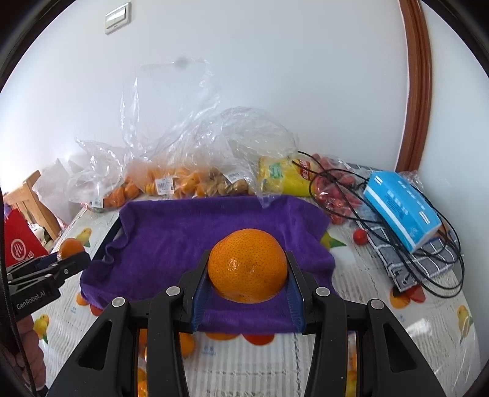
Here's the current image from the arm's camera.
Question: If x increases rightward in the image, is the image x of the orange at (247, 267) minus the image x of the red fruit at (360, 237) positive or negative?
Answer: negative

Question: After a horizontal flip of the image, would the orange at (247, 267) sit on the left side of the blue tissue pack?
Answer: no

